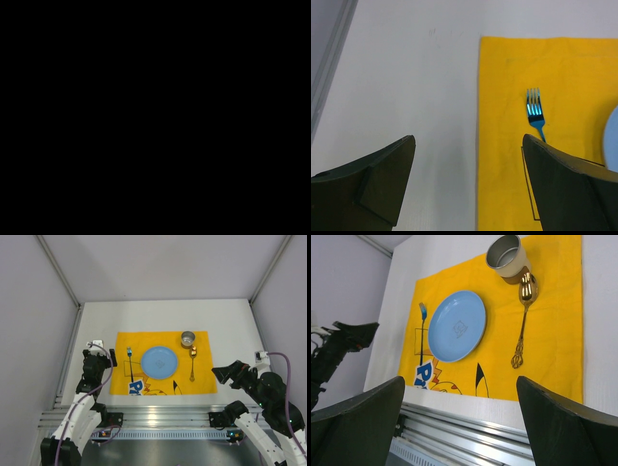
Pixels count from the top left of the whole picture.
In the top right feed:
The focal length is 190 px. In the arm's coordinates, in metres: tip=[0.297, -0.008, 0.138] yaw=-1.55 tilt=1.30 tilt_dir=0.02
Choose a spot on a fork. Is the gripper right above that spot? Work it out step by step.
Fork: pixel (535, 111)
Where the gripper would land: (470, 165)
Error right in the picture ≈ 0.098 m
Error up in the picture ≈ 0.078 m
Picture right, in the arm's axes = (cos(yaw), sin(yaw)) = (cos(-1.55), sin(-1.55)) = (0.021, -1.000)
Picture up, in the arm's axes = (-sin(yaw), cos(yaw)) = (1.000, 0.021)
Move = error right · picture right + error up · picture up = 0.098 · (0.021, -1.000) + 0.078 · (1.000, 0.021) = (0.080, -0.096) m
Goal = tip + move = (0.297, -0.008) + (0.080, -0.096) = (0.377, -0.104) m
Length of the move = √(0.080² + (-0.096)²) = 0.125 m
Lined up (within 0.02 m)? 0.125 ≥ 0.02, so no
